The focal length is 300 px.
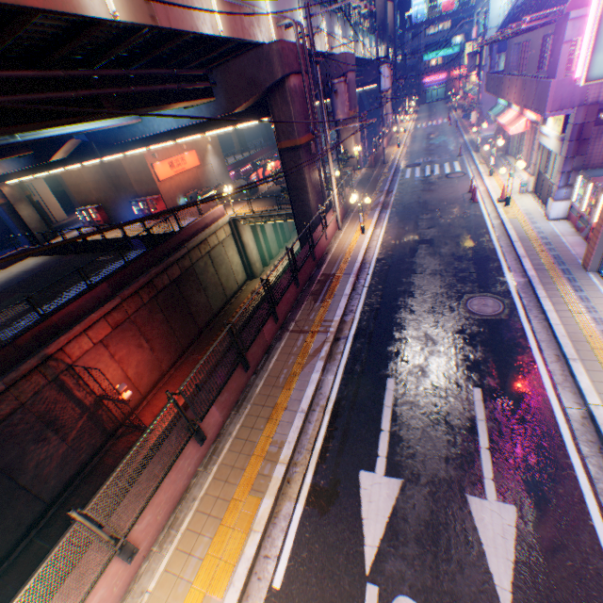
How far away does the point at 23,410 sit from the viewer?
500 inches

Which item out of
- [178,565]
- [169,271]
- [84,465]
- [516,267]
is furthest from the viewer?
[169,271]

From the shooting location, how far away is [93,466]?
1521 centimetres

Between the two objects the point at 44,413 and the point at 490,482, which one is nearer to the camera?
the point at 490,482

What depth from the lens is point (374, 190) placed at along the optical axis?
910 inches

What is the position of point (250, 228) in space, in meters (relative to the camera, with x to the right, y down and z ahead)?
(-4.62, -6.57, 27.11)

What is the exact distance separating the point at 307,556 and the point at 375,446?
2.56 meters

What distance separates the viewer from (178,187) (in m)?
31.0

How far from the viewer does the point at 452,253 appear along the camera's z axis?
13.4 metres

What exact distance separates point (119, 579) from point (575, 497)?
8.39m

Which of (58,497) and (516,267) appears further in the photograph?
(58,497)

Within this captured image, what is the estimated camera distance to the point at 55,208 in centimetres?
4234

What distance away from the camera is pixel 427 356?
893cm

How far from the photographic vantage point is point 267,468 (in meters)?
6.95

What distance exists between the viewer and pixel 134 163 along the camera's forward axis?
28.1 m

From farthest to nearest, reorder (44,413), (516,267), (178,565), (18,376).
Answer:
(44,413), (18,376), (516,267), (178,565)

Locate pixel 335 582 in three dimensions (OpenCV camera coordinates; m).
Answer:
(0.60, 4.88, 5.23)

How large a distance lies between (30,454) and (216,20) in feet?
62.0

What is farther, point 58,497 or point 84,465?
point 84,465

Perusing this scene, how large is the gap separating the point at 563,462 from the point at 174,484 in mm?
8053

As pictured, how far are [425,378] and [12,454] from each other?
16.4 m

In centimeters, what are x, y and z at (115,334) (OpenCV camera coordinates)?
(-1012, 177, 1639)

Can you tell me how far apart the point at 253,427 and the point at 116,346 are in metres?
12.3
